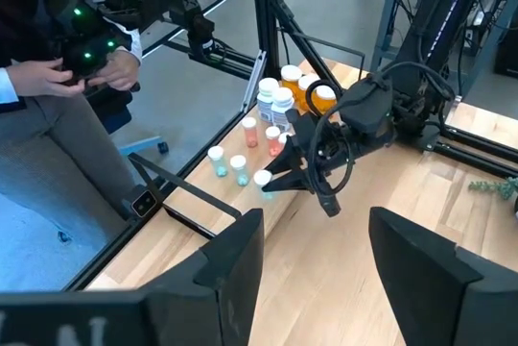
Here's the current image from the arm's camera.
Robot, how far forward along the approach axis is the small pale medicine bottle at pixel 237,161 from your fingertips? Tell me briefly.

40.8cm.

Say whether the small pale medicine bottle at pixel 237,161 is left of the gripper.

yep

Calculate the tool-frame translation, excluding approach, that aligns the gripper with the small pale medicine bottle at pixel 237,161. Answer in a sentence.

Shift 10.3cm left and 11.5cm down.

